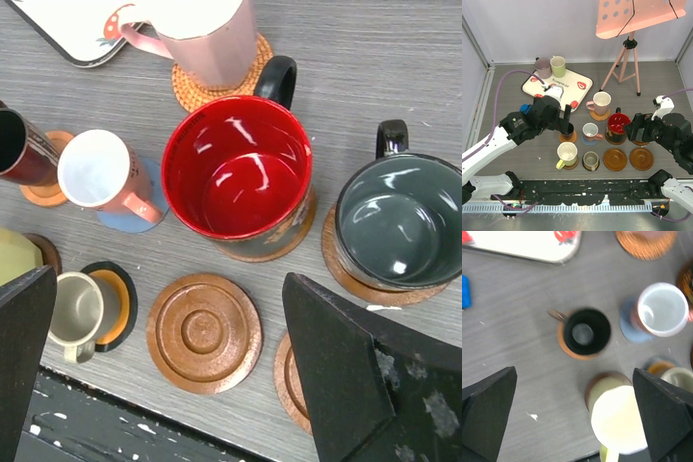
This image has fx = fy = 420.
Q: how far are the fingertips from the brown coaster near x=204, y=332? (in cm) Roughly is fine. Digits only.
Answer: 25
